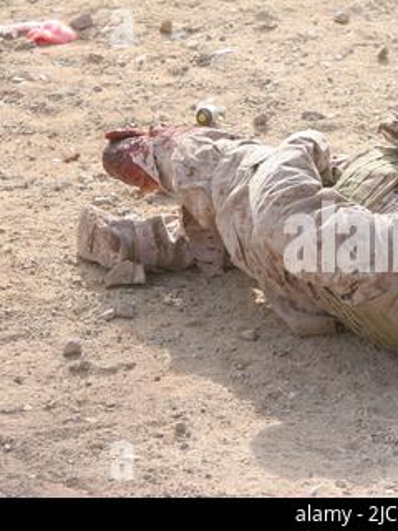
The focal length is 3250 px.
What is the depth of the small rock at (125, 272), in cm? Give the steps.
Edges: (104, 276), (146, 273)
Actual span ≈ 14.5 cm
Span in pixels = √((146 - 104)² + (276 - 273)²) = 42 px
Distance from the camera = focal length · actual span / span in pixels = 3250 · 14.5 / 42 = 1122.0 cm
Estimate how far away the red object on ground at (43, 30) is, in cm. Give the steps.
Edges: (0, 36), (75, 30)
Actual span ≈ 35.9 cm
Span in pixels = √((75 - 0)² + (36 - 30)²) = 75 px
Distance from the camera = focal length · actual span / span in pixels = 3250 · 35.9 / 75 = 1555.7 cm
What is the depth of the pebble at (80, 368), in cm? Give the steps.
Edges: (68, 367), (92, 367)
Actual span ≈ 7.5 cm
Span in pixels = 92 - 68 = 24 px
Distance from the camera = focal length · actual span / span in pixels = 3250 · 7.5 / 24 = 1015.6 cm
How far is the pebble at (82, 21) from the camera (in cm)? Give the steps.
Edges: (69, 26), (92, 17)
Actual span ≈ 11.7 cm
Span in pixels = √((92 - 69)² + (26 - 17)²) = 25 px
Distance from the camera = focal length · actual span / span in pixels = 3250 · 11.7 / 25 = 1521.0 cm
